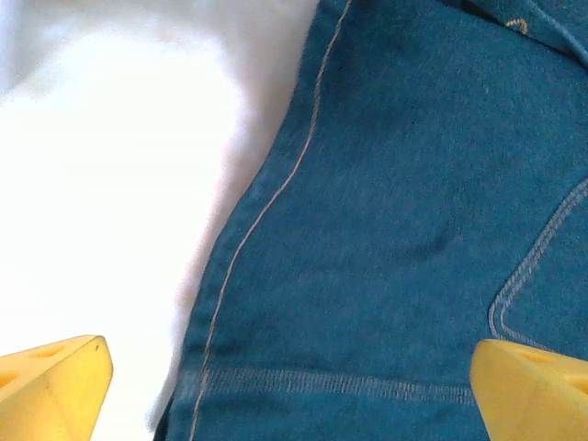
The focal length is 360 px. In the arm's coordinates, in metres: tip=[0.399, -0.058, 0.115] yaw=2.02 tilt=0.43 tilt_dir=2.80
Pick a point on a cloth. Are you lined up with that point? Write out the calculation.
Cloth: at (407, 227)
Going straight down, the gripper lands at: (231, 260)
Error right in the picture ≈ 0.103 m
Error up in the picture ≈ 0.013 m
Picture right, in the arm's axes = (cos(yaw), sin(yaw)) = (cos(2.02), sin(2.02)) = (-0.434, 0.901)
Picture up, in the arm's axes = (-sin(yaw), cos(yaw)) = (-0.901, -0.434)
Move = error right × picture right + error up × picture up = 0.103 × (-0.434, 0.901) + 0.013 × (-0.901, -0.434) = (-0.056, 0.087) m
New position = tip + move = (0.399, -0.058) + (-0.056, 0.087) = (0.343, 0.029) m
Distance to move = √((-0.056)² + 0.087²) = 0.103 m
Lined up (within 0.02 m)? 0.103 ≥ 0.02, so no
